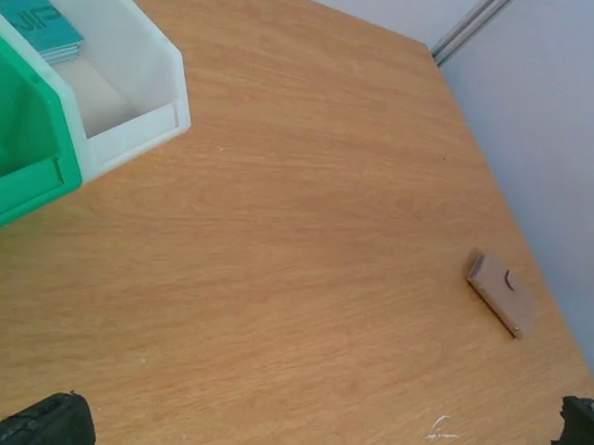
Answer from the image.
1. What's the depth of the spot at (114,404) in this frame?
32.6 centimetres
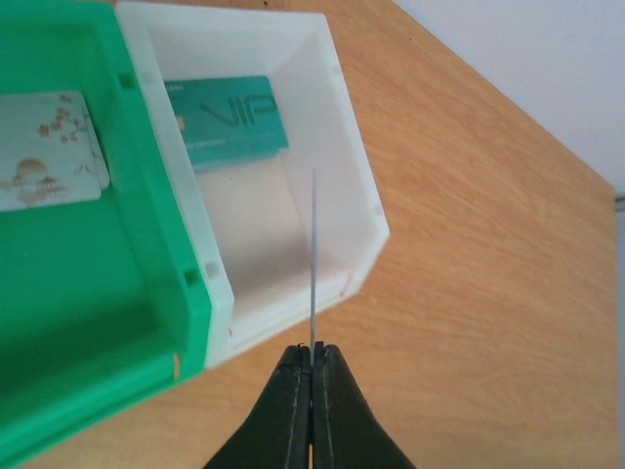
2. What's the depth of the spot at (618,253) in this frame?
64.3 centimetres
